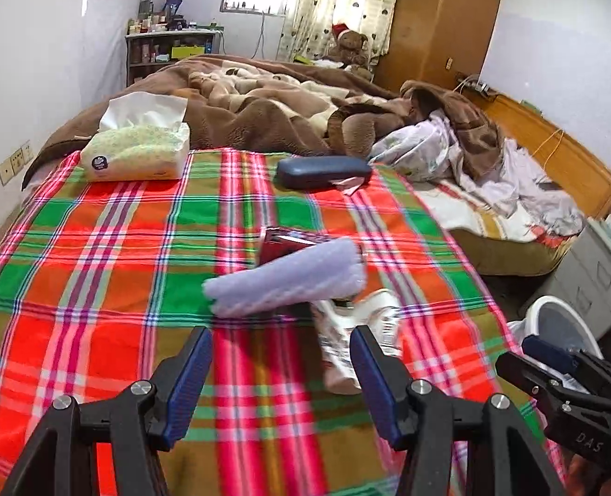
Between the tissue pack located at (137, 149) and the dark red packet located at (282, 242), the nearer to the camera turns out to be the dark red packet.
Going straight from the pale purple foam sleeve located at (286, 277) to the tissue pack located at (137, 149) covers 256 mm.
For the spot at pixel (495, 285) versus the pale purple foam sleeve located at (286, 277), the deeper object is the spot at pixel (495, 285).
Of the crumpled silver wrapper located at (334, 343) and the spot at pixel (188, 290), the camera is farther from the spot at pixel (188, 290).
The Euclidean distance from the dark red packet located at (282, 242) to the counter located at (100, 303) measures 154 mm.
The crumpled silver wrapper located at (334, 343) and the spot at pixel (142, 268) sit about 169 mm from each other.
